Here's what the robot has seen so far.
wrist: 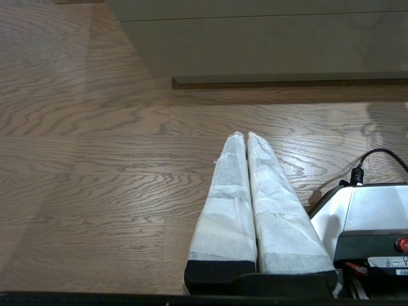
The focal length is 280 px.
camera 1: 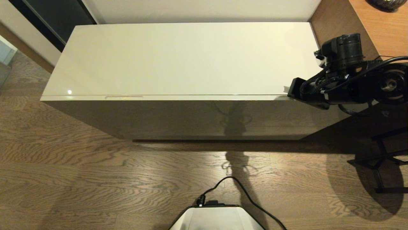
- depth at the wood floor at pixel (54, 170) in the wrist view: 91.7 cm
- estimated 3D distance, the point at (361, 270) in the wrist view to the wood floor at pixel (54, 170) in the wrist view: 90.5 cm
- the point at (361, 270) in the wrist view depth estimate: 53.9 cm
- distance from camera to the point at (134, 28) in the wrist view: 61.6 cm
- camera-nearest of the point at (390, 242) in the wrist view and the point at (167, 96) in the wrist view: the point at (390, 242) in the wrist view
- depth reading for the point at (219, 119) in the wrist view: 88.8 cm
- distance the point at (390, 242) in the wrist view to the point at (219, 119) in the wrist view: 56.5 cm
